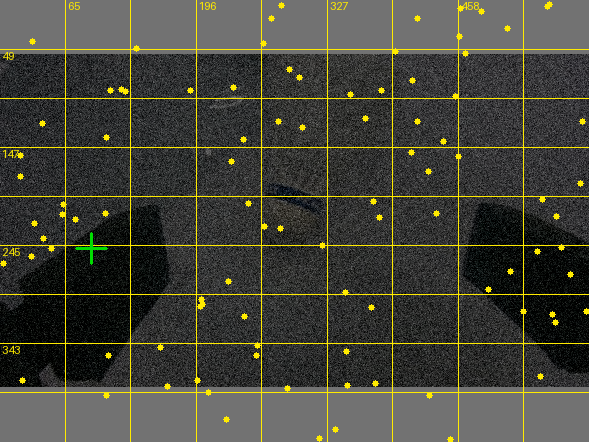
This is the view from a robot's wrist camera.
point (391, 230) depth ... 5.6 inches.
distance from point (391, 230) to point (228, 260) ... 3.1 inches.
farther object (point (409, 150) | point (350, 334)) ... Point (409, 150).
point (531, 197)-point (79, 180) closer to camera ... Point (531, 197).
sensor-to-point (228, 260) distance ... 5.6 inches.
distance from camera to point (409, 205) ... 5.8 inches.
